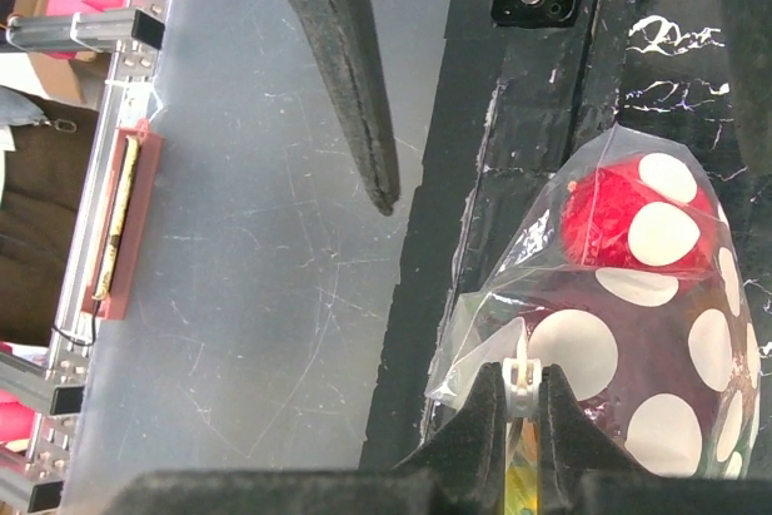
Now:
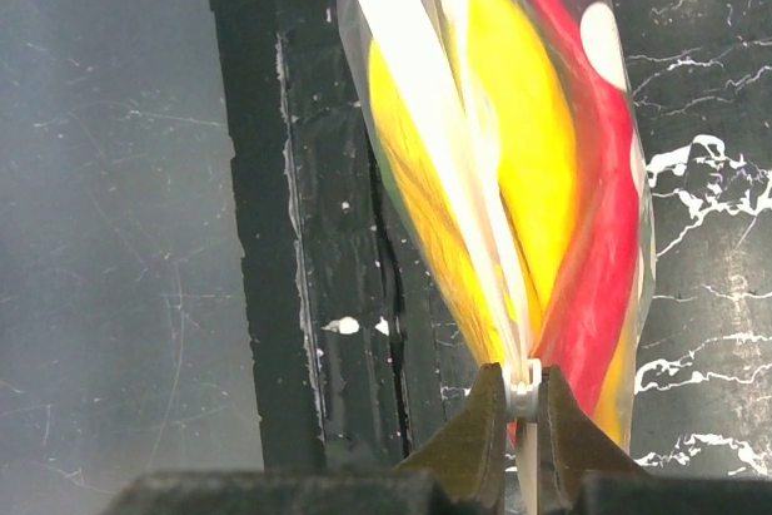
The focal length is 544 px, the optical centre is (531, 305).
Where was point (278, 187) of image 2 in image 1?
[450, 230]
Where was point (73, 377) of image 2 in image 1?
[227, 328]
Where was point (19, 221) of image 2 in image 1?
[228, 174]
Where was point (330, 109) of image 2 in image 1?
[524, 172]
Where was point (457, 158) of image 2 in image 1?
out of view
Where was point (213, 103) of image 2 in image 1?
[417, 127]
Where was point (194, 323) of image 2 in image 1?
[337, 326]
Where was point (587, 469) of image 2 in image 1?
on the gripper
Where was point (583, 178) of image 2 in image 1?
out of view
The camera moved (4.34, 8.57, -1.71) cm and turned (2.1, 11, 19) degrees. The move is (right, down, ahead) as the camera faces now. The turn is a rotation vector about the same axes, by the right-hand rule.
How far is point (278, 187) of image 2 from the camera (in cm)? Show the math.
Match in image 1: (450, 230)
Lens distortion: small
Corrected for the turn = (450, 230) rotated by (-2.1, -11, -19) degrees = (323, 296)
Shift in y = 296 − 187 = 109 px
Pixels from centre = 296 − 305 = -9 px
Depth = (focal length × move down − pixels from centre × move ahead) / shift = (544 × 8.57 − (-9) × (-1.71)) / 109 = (4662.08 − 15.39) / 109 = 4646.69 / 109 = 42.6 cm
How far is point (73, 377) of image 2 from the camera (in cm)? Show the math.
Match in image 1: (227, 328)
Lens distortion: small
Corrected for the turn = (227, 328) rotated by (-2.1, -11, -19) degrees = (104, 483)
Shift in y = 483 − 377 = 106 px
Pixels from centre = 483 − 305 = 178 px
Depth = (focal length × move down − pixels from centre × move ahead) / shift = (544 × 8.57 − 178 × (-1.71)) / 106 = (4662.08 − (-304.38)) / 106 = 4966.46 / 106 = 46.9 cm
